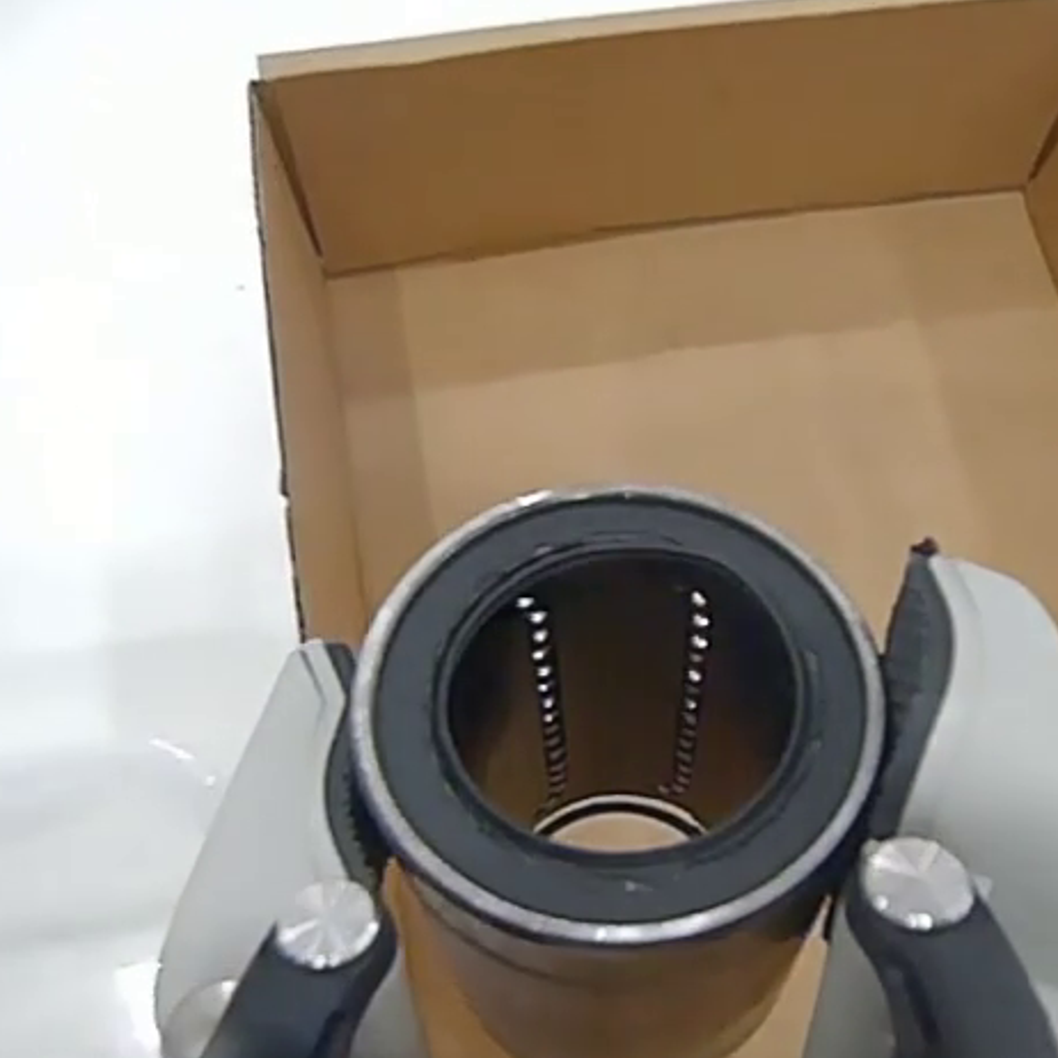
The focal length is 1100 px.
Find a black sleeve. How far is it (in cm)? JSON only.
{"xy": [608, 944], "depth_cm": 9.4}
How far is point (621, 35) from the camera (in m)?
0.24
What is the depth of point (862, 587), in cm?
27.2
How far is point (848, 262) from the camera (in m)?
0.30
